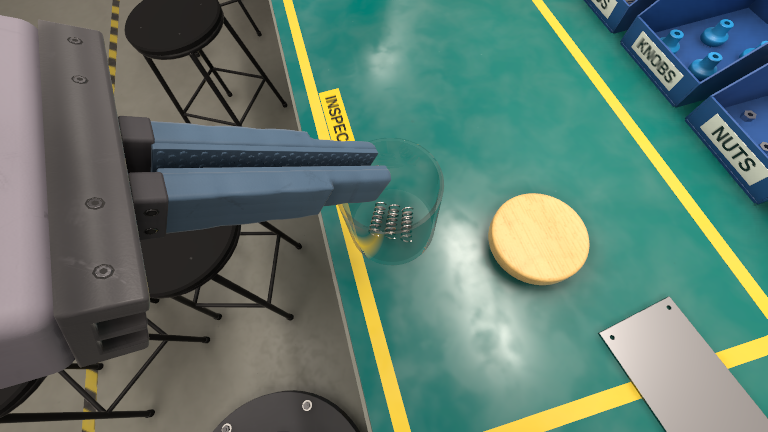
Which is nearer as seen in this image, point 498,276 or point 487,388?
point 487,388

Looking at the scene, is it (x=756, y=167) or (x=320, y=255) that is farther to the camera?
(x=320, y=255)

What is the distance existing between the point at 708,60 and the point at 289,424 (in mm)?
1055

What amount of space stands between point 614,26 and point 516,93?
0.154 metres

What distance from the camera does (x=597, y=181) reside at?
327 millimetres

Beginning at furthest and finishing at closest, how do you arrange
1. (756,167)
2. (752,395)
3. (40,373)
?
1. (756,167)
2. (752,395)
3. (40,373)

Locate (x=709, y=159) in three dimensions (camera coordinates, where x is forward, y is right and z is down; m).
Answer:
(0.330, 0.321, -0.056)

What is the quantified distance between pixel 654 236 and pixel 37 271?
39.7 centimetres

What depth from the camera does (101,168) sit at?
11.1 centimetres

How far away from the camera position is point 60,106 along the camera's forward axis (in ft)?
0.383

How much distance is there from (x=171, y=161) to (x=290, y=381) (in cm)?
96.4

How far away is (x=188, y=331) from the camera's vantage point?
1026 millimetres

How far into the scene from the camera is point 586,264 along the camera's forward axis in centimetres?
29.5

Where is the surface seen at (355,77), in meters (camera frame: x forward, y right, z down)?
(0.399, -0.034, -0.165)

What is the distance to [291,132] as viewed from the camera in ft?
0.600

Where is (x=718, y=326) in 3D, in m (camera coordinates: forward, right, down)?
(0.270, 0.269, 0.089)

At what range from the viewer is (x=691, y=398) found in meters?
0.248

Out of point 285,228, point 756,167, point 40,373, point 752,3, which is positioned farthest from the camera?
point 285,228

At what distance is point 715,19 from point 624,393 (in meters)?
0.452

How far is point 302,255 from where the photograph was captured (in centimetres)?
110.4

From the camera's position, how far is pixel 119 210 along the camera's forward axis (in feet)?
0.348
